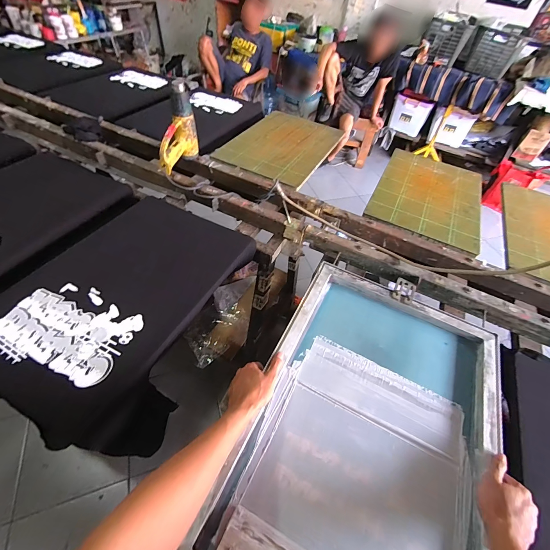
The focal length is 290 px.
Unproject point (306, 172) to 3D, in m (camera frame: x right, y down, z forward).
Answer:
(0.134, -0.434, 1.201)

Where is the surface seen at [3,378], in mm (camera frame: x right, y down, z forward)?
(-543, 205, 596)

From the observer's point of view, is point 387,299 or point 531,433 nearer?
point 387,299

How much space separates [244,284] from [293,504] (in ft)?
3.909

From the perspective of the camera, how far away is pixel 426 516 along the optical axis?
50.0cm

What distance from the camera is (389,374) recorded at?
0.646 m

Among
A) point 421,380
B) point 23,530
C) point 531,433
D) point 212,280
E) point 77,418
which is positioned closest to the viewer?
point 77,418

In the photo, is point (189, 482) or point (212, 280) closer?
point (189, 482)

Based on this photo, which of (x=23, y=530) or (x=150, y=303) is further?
(x=23, y=530)

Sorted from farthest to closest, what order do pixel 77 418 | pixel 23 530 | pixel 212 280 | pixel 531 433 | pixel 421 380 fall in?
pixel 23 530, pixel 531 433, pixel 212 280, pixel 421 380, pixel 77 418

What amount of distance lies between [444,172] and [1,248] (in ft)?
5.562

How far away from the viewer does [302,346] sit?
0.673m

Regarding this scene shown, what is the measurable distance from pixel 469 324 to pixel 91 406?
87.9cm

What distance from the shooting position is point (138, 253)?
74.6 cm

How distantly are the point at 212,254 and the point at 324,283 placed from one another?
309mm

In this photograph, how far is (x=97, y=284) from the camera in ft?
2.384

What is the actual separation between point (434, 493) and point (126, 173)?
132.7 centimetres

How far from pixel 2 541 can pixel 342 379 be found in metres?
1.540

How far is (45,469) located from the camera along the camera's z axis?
125.2 centimetres

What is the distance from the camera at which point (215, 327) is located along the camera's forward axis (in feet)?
4.711

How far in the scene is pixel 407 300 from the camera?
755mm

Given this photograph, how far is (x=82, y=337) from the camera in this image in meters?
0.647

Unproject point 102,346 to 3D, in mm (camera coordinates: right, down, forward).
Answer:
(-372, 154, 635)
